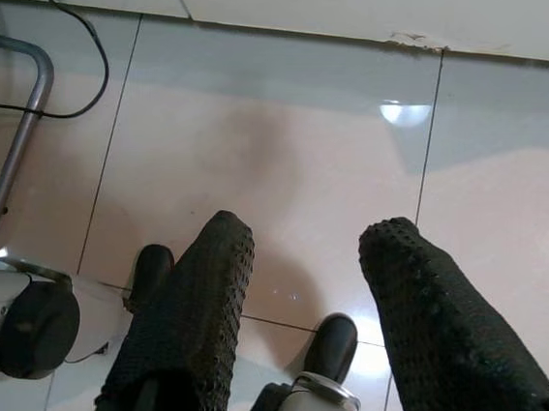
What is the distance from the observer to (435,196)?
2.171ft

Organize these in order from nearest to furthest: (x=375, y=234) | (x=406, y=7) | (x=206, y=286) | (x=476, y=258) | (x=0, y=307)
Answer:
(x=206, y=286)
(x=375, y=234)
(x=0, y=307)
(x=406, y=7)
(x=476, y=258)

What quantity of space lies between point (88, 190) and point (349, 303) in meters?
0.528

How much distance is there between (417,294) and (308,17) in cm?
64.1

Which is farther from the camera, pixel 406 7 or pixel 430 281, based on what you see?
pixel 406 7

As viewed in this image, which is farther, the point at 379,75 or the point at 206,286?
the point at 379,75

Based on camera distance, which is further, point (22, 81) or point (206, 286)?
point (22, 81)

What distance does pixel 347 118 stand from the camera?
700 mm

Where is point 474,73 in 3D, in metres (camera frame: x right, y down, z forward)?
(0.356, -0.236, 0.674)

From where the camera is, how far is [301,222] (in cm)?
67.9

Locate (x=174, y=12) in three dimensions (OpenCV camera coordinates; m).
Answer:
(-0.176, -0.341, 0.680)

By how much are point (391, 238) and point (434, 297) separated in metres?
0.023

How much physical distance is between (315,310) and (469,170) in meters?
0.359

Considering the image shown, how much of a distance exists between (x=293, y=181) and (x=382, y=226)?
1.968ft

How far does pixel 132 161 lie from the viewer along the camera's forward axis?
2.423 ft

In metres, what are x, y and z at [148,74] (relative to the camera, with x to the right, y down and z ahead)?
(-0.250, -0.259, 0.768)

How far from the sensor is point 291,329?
65.7 cm

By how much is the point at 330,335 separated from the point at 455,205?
1.002 ft

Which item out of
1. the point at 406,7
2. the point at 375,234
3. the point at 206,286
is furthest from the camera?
the point at 406,7

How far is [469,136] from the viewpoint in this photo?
2.182 ft

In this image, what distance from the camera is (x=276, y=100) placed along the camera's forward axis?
0.725 metres

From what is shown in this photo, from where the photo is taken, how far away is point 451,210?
65.4 cm

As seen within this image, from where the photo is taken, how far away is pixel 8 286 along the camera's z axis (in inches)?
13.92
